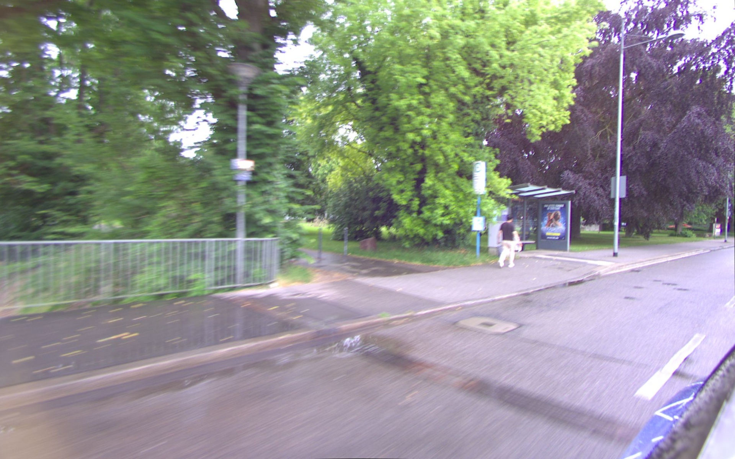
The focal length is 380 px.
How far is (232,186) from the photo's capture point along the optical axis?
294 inches

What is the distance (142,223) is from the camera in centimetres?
881

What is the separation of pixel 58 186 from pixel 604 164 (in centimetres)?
2837

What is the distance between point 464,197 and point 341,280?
6.62 m

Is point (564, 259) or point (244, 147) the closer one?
point (244, 147)

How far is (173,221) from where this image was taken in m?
8.38

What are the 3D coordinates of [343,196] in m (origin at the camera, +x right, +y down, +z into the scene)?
(-1.15, -1.66, 22.66)

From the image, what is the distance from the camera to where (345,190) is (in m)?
23.1

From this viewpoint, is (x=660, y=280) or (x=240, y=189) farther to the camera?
(x=660, y=280)

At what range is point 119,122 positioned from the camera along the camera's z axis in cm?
945

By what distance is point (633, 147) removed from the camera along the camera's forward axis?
2154 cm

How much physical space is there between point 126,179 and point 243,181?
3.67 meters

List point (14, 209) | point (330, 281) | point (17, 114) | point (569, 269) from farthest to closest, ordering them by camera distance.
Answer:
point (14, 209)
point (17, 114)
point (569, 269)
point (330, 281)

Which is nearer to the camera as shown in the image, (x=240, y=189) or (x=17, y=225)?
(x=240, y=189)

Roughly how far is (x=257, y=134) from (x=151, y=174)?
8.99 feet

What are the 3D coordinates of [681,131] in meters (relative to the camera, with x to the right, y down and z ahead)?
(15.92, -4.50, 18.98)

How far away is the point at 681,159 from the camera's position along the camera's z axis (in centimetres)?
1959

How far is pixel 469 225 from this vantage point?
48.1ft

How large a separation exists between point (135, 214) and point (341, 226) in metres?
13.5

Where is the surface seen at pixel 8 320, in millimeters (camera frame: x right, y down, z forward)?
(-13040, 3375, 13986)

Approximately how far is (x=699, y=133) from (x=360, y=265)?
69.6ft

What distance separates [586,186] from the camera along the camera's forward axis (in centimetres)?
2050

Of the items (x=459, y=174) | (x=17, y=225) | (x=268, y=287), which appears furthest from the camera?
(x=17, y=225)
